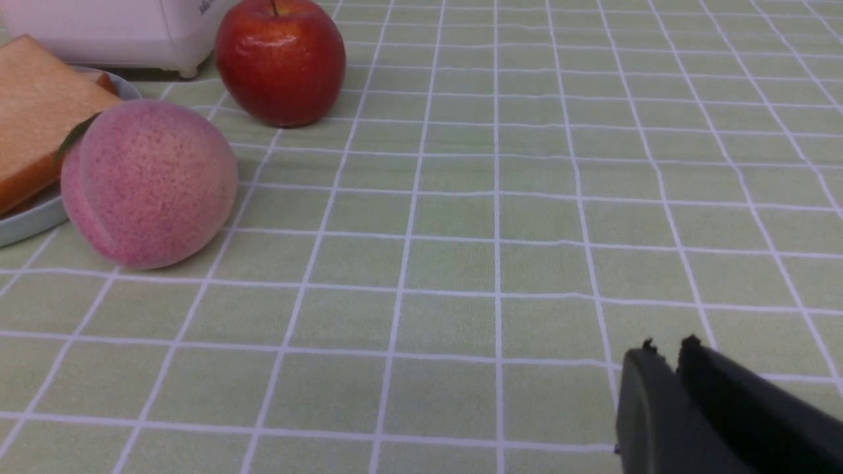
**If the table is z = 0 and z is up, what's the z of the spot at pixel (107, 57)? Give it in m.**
0.028 m

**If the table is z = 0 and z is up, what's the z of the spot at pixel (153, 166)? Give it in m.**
0.062 m

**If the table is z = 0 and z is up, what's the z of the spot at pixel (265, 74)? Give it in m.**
0.048 m

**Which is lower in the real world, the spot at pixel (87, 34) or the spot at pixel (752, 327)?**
The spot at pixel (752, 327)

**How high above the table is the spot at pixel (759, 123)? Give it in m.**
0.000 m

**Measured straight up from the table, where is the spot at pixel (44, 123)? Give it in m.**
0.039 m

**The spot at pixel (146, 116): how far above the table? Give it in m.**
0.074 m

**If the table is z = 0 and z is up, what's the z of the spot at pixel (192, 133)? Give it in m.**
0.065 m

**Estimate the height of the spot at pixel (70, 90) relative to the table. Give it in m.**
0.043 m

